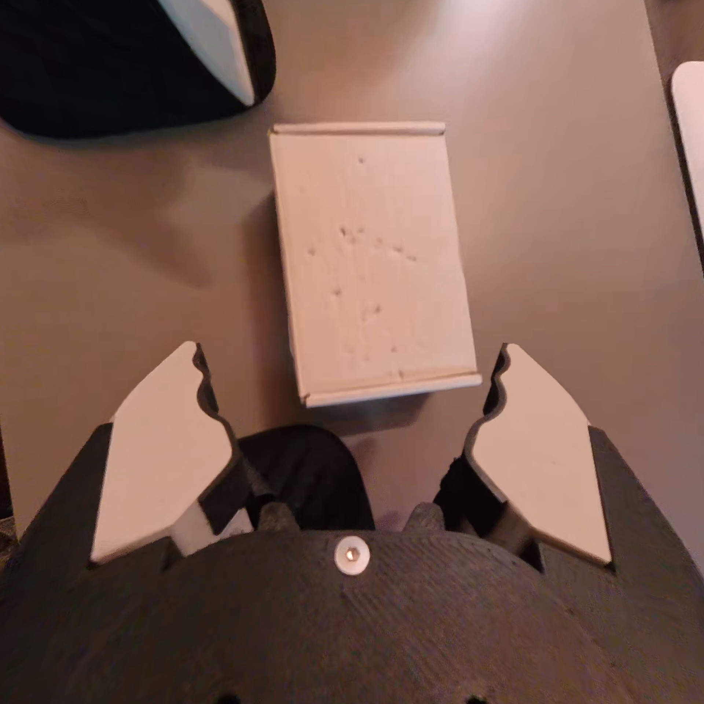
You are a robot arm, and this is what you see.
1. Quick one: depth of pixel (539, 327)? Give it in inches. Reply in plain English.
It's roughly 9.7 in from the lens.
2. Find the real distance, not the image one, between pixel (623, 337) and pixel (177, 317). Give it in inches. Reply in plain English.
It comes to 14.2 in.
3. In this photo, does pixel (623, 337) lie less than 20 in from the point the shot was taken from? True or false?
true
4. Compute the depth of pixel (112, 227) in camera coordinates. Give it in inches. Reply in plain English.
Roughly 7.6 in.
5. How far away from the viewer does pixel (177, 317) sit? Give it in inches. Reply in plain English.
Pixel (177, 317) sits about 7.8 in away.
